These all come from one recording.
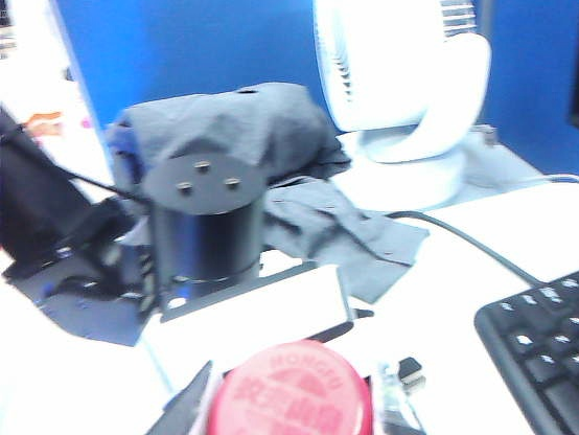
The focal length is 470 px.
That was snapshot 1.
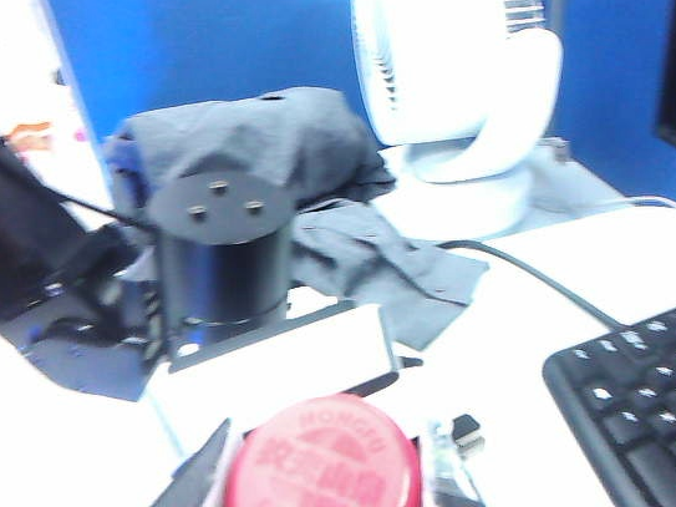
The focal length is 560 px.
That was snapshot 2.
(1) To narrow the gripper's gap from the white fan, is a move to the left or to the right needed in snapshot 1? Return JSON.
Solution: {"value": "right"}
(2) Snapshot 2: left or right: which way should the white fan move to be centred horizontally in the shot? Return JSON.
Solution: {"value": "left"}
